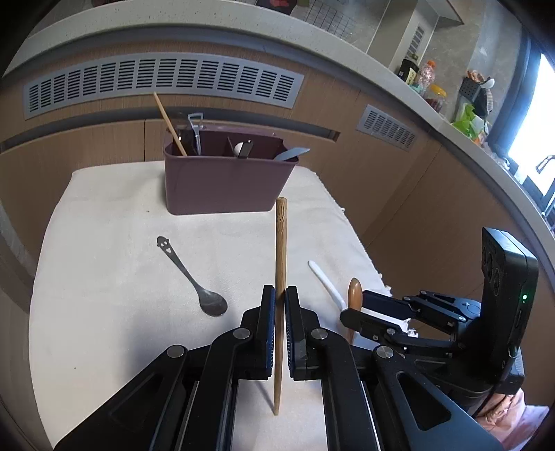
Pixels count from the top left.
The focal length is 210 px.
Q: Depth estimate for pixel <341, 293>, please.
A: That's 0.302 metres.
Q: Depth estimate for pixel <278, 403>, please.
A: That's 0.155 metres.
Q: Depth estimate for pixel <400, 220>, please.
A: That's 0.781 metres.
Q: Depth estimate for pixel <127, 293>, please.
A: That's 0.197 metres.
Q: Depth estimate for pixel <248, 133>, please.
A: That's 0.312 metres.
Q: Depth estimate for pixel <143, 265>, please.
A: That's 0.227 metres.
